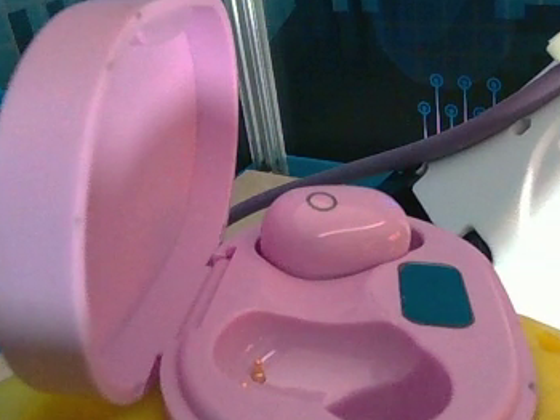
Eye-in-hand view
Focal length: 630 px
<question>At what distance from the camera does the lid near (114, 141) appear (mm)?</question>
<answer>Maybe 67mm.</answer>
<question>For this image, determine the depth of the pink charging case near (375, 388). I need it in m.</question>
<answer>About 0.06m from the camera.</answer>
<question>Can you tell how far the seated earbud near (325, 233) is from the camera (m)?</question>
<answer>Around 0.08m.</answer>
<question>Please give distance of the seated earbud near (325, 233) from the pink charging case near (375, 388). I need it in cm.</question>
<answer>approx 2cm</answer>
